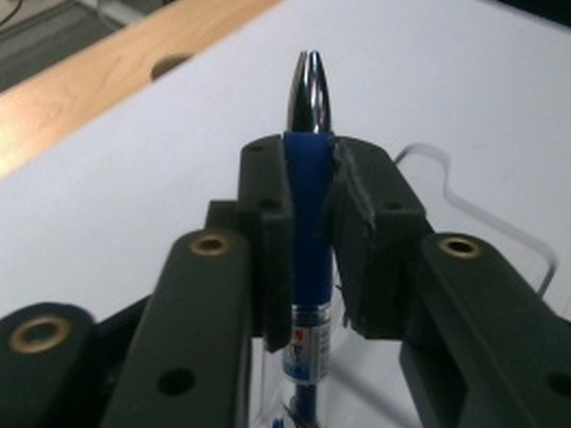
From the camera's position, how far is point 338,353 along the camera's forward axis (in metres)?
0.22

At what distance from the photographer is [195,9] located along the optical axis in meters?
0.45

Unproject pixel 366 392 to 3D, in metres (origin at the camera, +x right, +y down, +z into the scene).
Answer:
(0.036, 0.080, 0.210)

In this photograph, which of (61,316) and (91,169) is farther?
(91,169)

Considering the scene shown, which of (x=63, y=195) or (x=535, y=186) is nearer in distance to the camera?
(x=63, y=195)

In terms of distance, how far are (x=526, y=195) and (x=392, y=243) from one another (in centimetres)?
24.5

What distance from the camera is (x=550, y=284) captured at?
0.827 feet

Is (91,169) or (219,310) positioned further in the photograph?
(91,169)

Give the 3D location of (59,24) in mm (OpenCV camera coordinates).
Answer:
(-729, -609, 1501)

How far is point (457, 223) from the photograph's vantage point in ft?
0.90

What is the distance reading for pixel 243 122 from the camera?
12.63 inches

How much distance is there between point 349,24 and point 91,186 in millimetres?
260

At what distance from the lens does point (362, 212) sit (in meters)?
0.09

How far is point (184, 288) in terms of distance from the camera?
68 mm

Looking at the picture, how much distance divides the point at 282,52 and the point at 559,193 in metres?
0.22

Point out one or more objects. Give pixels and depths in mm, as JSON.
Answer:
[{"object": "blue pen", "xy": [308, 195], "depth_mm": 109}]

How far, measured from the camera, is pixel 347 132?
0.32 meters

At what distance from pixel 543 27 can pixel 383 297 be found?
0.44 metres
